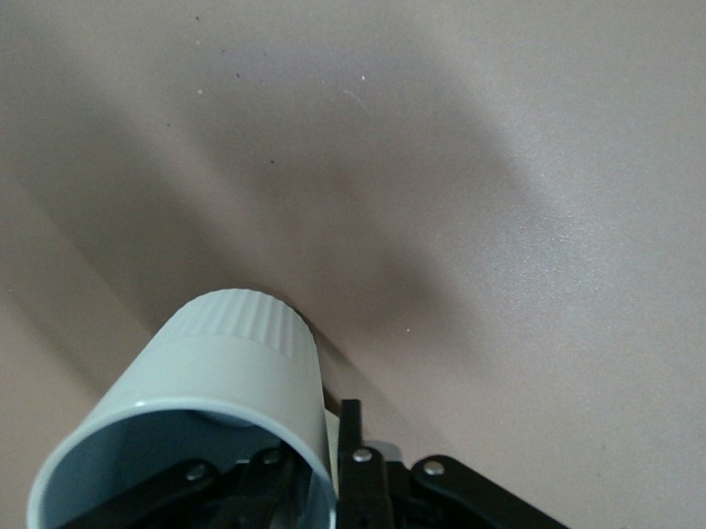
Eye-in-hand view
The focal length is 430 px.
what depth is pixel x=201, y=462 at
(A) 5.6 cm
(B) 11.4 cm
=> B
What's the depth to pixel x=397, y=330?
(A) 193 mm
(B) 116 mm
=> A
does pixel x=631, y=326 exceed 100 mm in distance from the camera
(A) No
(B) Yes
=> B
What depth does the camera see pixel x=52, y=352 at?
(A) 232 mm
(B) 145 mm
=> A
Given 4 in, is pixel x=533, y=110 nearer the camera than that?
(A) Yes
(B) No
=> B
